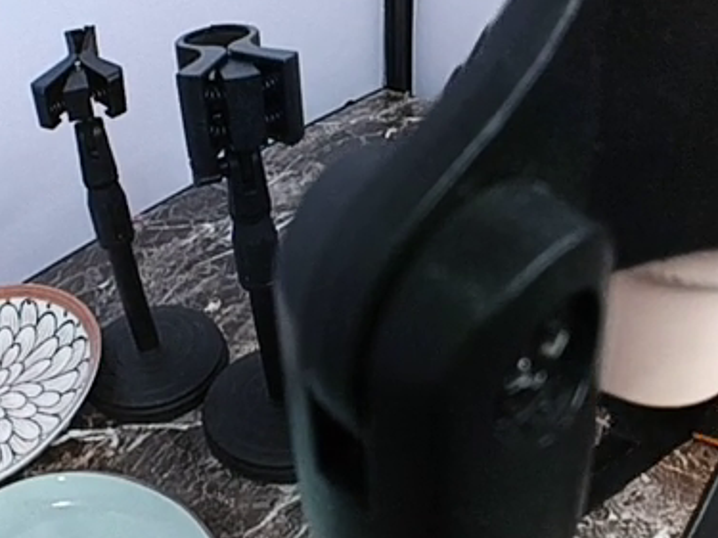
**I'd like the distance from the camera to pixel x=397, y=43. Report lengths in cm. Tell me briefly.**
Its depth is about 89.1 cm.

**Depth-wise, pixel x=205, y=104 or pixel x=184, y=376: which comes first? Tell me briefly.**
Pixel x=205, y=104, it seems.

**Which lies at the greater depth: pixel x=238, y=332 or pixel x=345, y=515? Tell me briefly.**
I'd go with pixel x=238, y=332.

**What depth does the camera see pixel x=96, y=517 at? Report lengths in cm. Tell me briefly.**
33.8 cm, roughly.

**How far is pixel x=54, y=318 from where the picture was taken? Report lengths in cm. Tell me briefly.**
Its depth is about 46.9 cm.

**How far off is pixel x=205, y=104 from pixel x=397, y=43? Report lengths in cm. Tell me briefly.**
About 68.7 cm.

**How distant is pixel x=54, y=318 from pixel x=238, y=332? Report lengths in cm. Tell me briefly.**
I get 14.5 cm.

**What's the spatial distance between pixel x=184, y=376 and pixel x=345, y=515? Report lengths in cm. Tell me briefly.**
It's about 39.8 cm.

